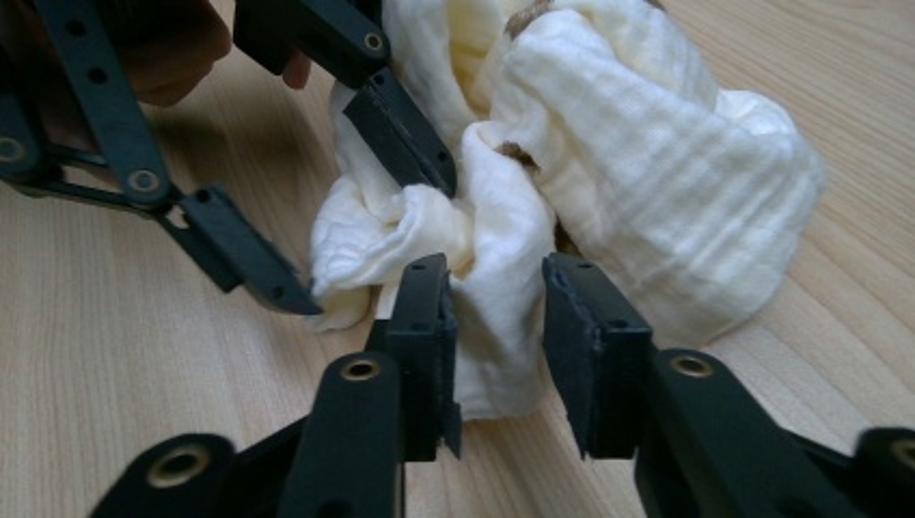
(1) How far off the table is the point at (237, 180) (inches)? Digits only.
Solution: 0.0
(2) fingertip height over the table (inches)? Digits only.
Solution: 1.0
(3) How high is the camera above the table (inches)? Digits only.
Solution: 4.9
